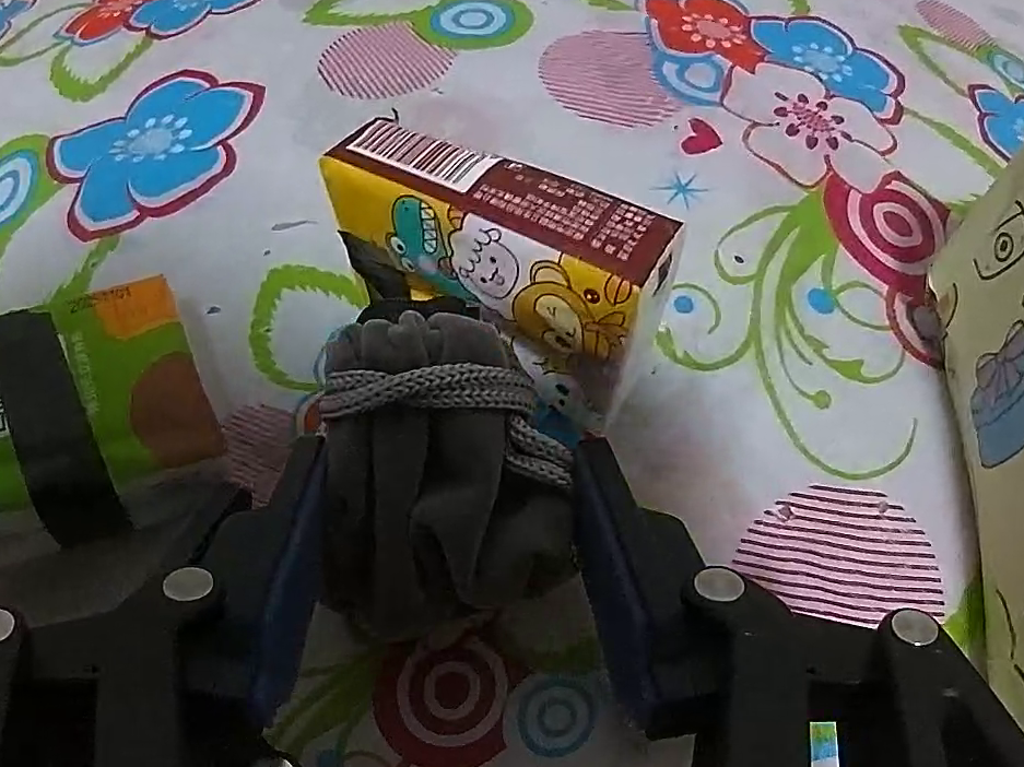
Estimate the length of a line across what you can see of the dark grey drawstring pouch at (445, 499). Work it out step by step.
Real size ≈ 5.5 cm
Endpoints: (436, 313), (451, 619)
Size in the image = √((451 - 436)² + (619 - 313)²) = 306 px
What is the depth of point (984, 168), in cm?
19.7
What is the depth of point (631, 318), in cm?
11.3
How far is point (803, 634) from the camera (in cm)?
6.7
